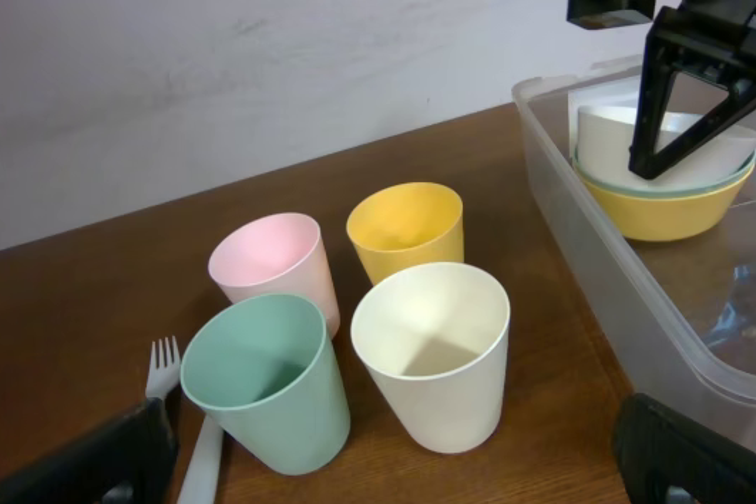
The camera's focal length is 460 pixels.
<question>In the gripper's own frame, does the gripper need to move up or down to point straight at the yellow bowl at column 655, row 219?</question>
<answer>For pointing at the yellow bowl at column 655, row 219, the required vertical shift in the gripper's own frame is down.</answer>
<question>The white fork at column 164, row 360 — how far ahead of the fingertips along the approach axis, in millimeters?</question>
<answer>219 mm or so.</answer>
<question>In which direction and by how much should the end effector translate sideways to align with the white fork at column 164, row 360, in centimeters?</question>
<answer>For the white fork at column 164, row 360: 18.6 cm to the left.</answer>
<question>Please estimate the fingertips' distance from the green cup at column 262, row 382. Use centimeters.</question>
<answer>roughly 21.7 cm</answer>
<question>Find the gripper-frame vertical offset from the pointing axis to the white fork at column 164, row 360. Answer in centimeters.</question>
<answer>The gripper's vertical error to the white fork at column 164, row 360, expressed in its own frame, is 16.1 cm down.</answer>
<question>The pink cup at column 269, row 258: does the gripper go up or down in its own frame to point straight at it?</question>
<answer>In the gripper's frame, pointing straight at the pink cup at column 269, row 258 requires the gripper to move down.</answer>
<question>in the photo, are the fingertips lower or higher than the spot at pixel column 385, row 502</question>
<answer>In the photo, the fingertips appear higher than the spot at pixel column 385, row 502.</answer>
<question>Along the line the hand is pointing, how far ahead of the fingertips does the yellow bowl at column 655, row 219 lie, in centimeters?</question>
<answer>23.3 cm in the pointing direction.</answer>
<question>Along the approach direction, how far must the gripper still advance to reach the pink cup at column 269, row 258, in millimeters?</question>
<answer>Estimated 234 mm.</answer>
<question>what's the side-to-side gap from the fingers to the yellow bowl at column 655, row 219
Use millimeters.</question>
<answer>That's 180 mm to the right.</answer>
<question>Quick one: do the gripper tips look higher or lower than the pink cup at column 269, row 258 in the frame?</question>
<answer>The gripper tips are lower in the frame.</answer>
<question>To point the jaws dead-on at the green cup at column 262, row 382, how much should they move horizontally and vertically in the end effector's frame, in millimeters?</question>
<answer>In gripper coordinates, pointing the fingers straight at the green cup at column 262, row 382 calls for a shift of 86 mm to the left and 126 mm down.</answer>
